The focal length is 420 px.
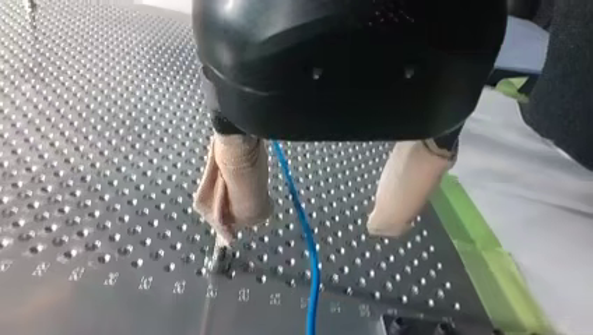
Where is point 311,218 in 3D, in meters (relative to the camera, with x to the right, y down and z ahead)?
(0.008, 0.031, 0.350)

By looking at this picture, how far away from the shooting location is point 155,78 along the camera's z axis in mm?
515

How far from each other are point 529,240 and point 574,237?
6.6 centimetres

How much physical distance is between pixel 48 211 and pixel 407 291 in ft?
0.837

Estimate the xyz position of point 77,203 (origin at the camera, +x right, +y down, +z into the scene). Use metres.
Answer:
(-0.159, 0.016, 0.304)

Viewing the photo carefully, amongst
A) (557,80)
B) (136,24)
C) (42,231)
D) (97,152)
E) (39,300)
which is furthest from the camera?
(557,80)

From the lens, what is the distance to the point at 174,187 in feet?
1.125

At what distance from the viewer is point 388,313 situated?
0.283 meters

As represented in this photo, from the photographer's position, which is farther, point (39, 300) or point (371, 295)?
point (371, 295)

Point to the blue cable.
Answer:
(313,261)

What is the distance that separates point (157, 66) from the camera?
0.550m

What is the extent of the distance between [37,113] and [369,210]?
315mm

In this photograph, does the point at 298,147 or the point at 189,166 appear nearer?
the point at 189,166

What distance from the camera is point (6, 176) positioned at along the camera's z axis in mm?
312

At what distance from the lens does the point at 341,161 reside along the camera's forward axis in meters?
0.447

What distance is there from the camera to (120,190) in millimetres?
326

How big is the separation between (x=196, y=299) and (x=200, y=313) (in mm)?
11

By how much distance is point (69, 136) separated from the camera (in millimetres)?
371
